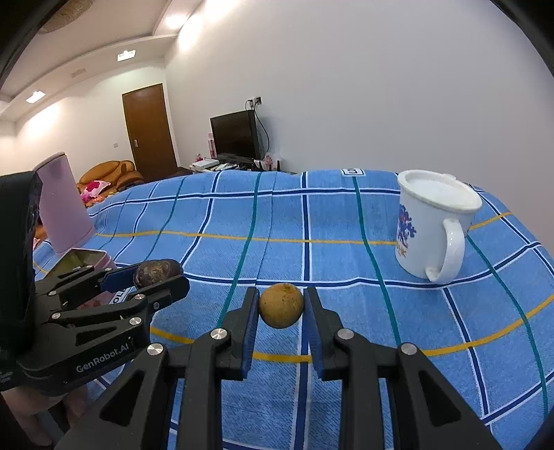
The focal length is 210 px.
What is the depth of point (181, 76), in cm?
238.3
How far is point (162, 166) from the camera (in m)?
3.723
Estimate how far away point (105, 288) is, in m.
0.127
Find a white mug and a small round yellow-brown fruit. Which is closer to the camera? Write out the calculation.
White mug: at (433, 225), depth ~ 15.4 cm
Small round yellow-brown fruit: at (281, 305), depth ~ 10.6 cm
Comparison: 10.6 < 15.4
Closer to the camera: small round yellow-brown fruit
